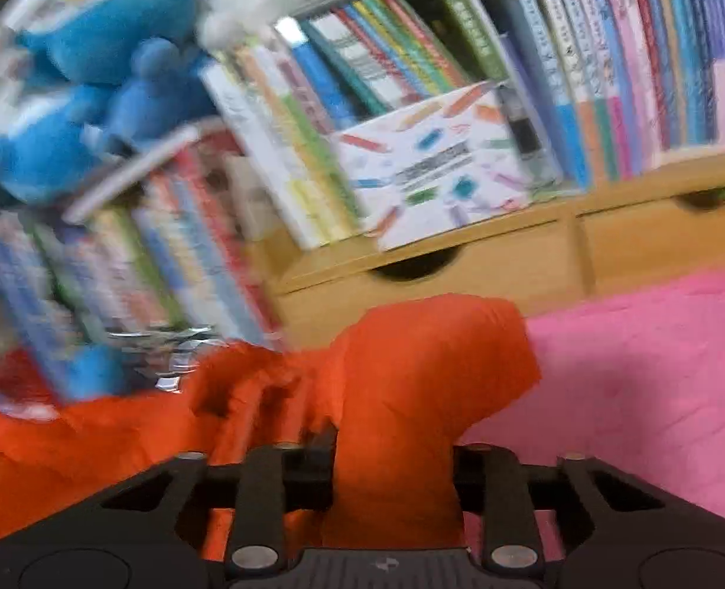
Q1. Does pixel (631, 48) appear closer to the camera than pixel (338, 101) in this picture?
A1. Yes

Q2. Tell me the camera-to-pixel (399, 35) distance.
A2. 12.5 inches

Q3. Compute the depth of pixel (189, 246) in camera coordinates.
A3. 16.1 inches

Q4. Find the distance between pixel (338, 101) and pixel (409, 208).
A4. 4.9 inches

